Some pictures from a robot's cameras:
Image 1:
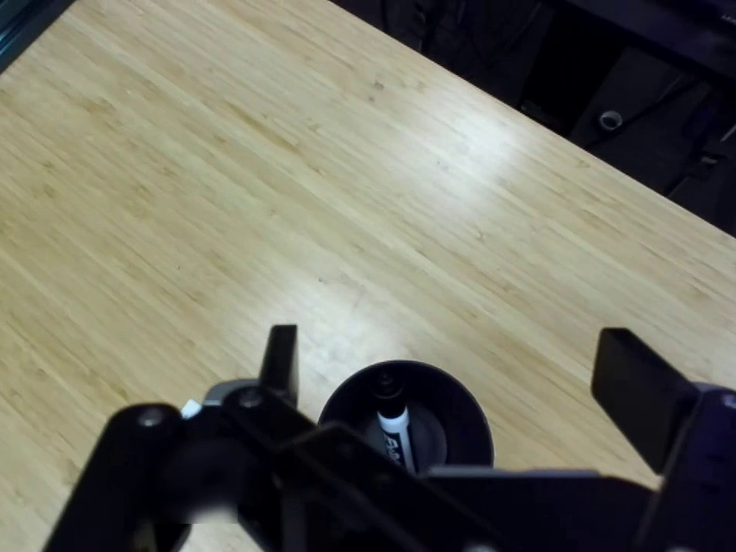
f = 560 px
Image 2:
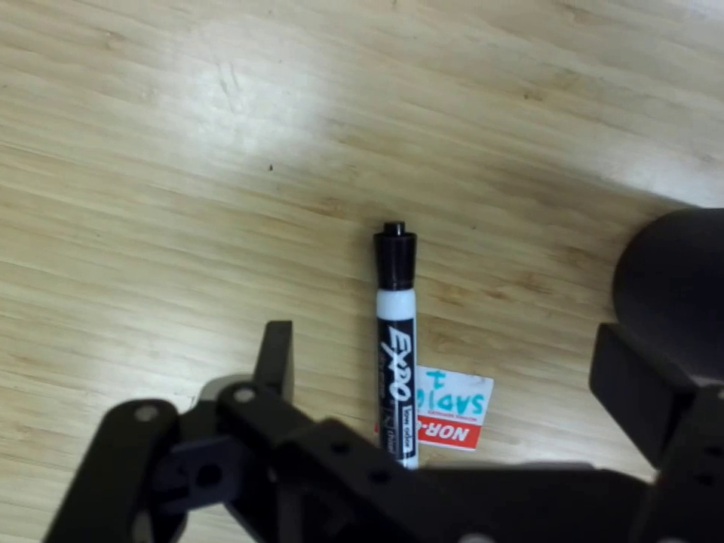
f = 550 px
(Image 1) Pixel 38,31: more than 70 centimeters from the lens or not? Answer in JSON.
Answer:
{"answer": false}
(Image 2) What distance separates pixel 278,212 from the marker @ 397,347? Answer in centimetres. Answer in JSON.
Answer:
{"answer_cm": 7.8}
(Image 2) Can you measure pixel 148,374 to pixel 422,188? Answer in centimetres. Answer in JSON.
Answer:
{"answer_cm": 14.9}
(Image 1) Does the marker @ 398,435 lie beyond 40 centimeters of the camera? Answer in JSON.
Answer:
{"answer": false}
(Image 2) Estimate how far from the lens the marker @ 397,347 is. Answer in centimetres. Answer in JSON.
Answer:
{"answer_cm": 23.9}
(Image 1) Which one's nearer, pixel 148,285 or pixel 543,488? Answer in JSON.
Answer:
{"answer": "pixel 543,488"}
